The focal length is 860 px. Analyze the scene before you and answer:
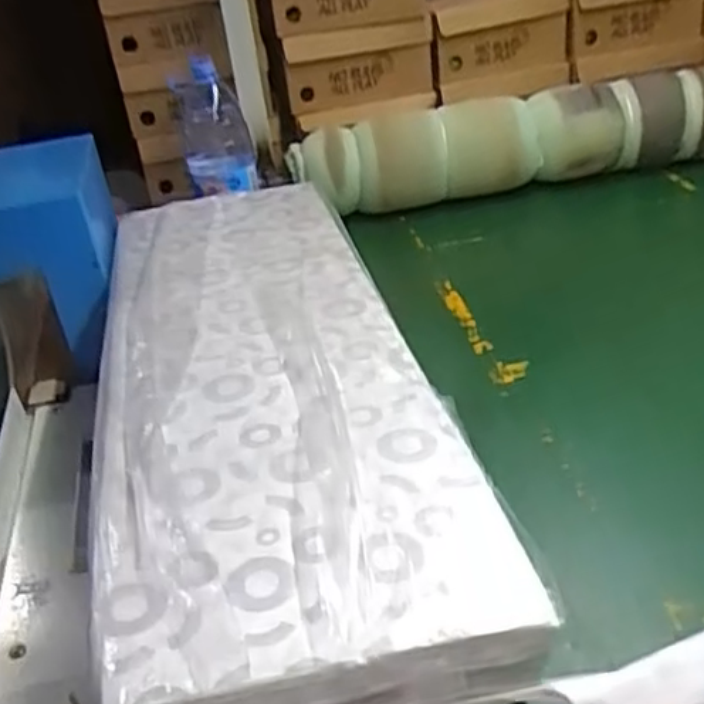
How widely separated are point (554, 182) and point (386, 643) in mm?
1081

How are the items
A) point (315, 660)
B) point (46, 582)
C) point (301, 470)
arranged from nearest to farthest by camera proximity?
point (315, 660) → point (301, 470) → point (46, 582)

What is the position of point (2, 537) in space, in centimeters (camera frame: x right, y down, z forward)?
(-34.8, 18.4, 84.8)

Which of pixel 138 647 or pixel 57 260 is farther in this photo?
pixel 57 260

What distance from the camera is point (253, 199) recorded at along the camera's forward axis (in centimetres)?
122.1

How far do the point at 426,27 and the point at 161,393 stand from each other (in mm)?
922

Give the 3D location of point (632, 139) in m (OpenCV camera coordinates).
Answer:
(0.455, -0.344, 1.416)

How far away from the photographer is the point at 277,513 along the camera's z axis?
0.630 metres

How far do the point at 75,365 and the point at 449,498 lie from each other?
2.024 feet

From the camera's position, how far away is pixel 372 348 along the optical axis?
836mm

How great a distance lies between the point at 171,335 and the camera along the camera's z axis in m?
0.889

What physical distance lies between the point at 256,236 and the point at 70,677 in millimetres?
582

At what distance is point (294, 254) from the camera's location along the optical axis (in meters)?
1.036

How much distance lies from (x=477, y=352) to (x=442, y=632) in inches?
20.81

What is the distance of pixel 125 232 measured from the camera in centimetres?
116.9

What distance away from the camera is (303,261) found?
1.021 m

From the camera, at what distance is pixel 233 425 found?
0.732 metres

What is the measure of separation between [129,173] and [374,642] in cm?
149.0

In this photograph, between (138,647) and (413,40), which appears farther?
(413,40)

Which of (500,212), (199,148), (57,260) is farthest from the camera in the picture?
(500,212)

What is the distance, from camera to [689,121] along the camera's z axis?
1.408m

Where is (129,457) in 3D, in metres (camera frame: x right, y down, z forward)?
(-0.179, 0.086, 0.692)

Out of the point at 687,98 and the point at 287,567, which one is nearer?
the point at 287,567
